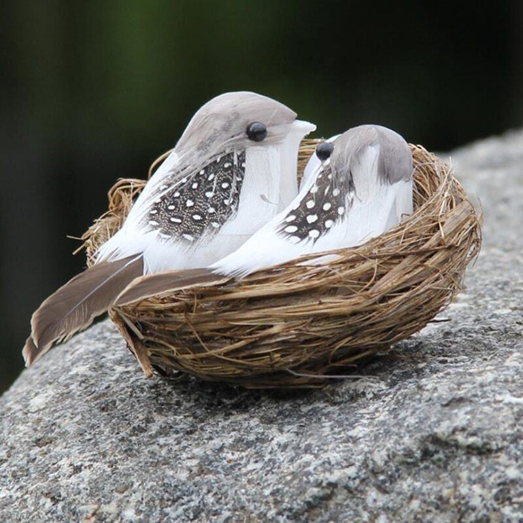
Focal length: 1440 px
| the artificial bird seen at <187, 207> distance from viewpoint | 408 mm. |
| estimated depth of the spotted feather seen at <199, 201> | 410 mm. |
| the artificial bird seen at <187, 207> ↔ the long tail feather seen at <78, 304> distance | 48 mm. |
